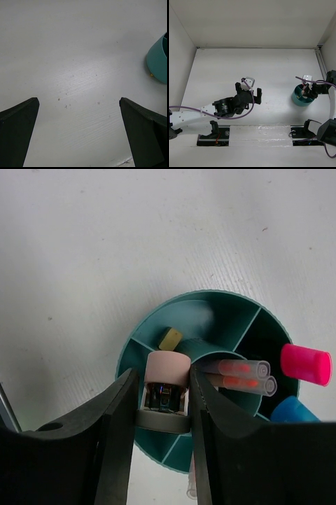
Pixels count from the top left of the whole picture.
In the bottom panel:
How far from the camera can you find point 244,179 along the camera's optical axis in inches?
11.87

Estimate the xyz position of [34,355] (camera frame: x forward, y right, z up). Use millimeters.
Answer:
(295, -141, -20)

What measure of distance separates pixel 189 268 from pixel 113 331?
0.108 metres

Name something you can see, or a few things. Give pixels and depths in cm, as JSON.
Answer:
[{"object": "pinkish stapler", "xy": [165, 368], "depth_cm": 13.1}, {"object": "pink cap", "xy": [306, 364], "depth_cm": 19.5}, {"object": "round teal organiser cup", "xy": [228, 312], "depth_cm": 25.8}, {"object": "blue cap", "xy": [295, 410], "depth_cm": 20.8}, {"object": "tan eraser cube", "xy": [171, 337], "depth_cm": 24.6}]

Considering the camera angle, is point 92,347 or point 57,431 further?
point 92,347

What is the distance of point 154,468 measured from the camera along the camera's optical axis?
31.6 centimetres

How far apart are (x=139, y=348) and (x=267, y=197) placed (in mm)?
229

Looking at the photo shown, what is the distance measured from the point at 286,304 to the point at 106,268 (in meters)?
0.206

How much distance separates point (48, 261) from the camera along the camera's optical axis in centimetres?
28.9

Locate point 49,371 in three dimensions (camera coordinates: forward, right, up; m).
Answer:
(0.297, -0.127, -0.037)

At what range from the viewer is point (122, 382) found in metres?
0.119

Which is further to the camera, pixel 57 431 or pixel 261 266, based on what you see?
pixel 261 266

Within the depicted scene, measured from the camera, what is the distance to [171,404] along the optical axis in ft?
0.416

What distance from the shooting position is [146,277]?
0.983ft

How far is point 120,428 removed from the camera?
2.85 inches

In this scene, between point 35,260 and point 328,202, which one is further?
point 328,202

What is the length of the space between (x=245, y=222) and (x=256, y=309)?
0.140 m

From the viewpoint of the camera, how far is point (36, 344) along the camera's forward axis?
29.4cm
